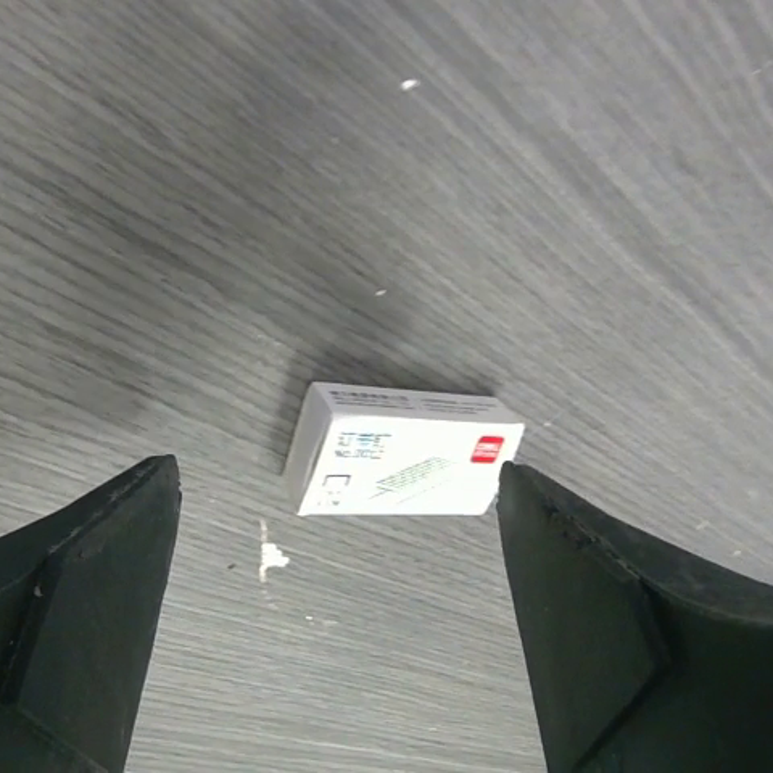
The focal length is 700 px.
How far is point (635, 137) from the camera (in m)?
0.163
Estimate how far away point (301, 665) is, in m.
0.226
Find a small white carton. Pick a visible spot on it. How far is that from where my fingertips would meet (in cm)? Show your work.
Where the fingertips would meet: at (332, 474), depth ≈ 14.9 cm
Small white carton: at (401, 451), depth ≈ 17.1 cm
Forward = object depth − fingertip depth = 17.1 − 14.9 = 2.2 cm
Right of the fingertips ≈ 1.6 cm
Down from the fingertips ≈ -0.3 cm
Total distance = √(forward² + right² + down²) = √(2.2² + 1.6² + (-0.3)²) = 2.7 cm
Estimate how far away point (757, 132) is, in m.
0.174
